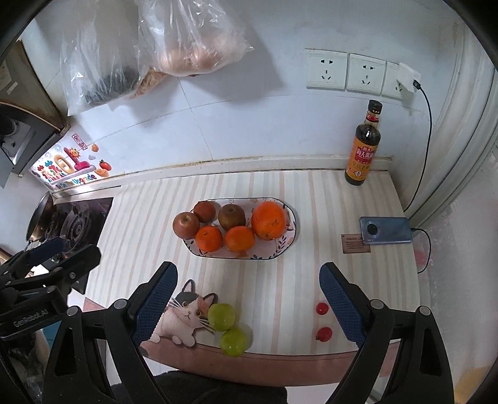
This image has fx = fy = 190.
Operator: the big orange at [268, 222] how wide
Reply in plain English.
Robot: Approximately 7.3 cm.
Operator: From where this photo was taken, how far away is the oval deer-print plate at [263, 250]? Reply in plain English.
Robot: That's 42.5 cm.
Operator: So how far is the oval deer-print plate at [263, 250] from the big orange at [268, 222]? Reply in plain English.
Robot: ~7.5 cm
